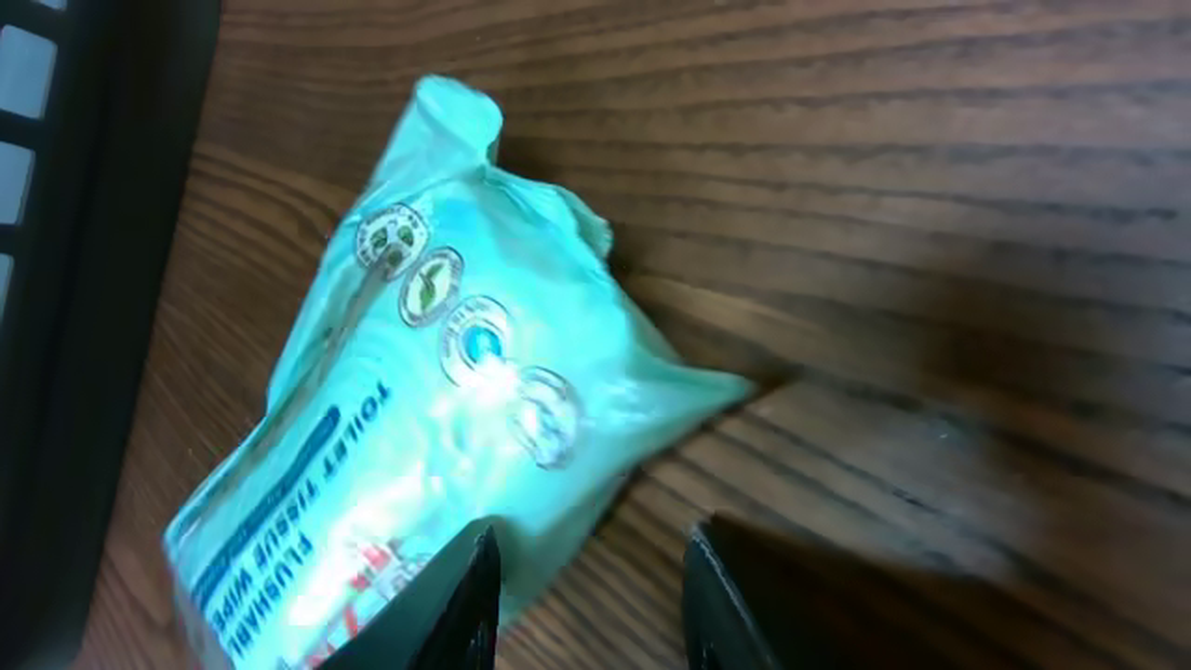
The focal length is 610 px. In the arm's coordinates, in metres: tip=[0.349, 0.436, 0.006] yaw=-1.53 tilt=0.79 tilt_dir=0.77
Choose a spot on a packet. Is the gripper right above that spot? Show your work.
Packet: at (430, 393)
Where the gripper would land: (588, 554)
Gap right in the picture ≈ -0.016 m
Gap up in the picture ≈ 0.025 m
Picture right, in the arm's axes = (cos(yaw), sin(yaw)) = (cos(-1.53), sin(-1.53)) = (0.041, -0.999)
Picture up, in the arm's axes = (-sin(yaw), cos(yaw)) = (0.999, 0.041)
Move = gap right × picture right + gap up × picture up = -0.016 × (0.041, -0.999) + 0.025 × (0.999, 0.041) = (0.024, 0.017) m
Target = tip + move = (0.349, 0.436) + (0.024, 0.017) = (0.373, 0.453) m
Distance to move = √(0.024² + 0.017²) = 0.029 m
Lined up (within 0.02 m)? 0.029 ≥ 0.02, so no
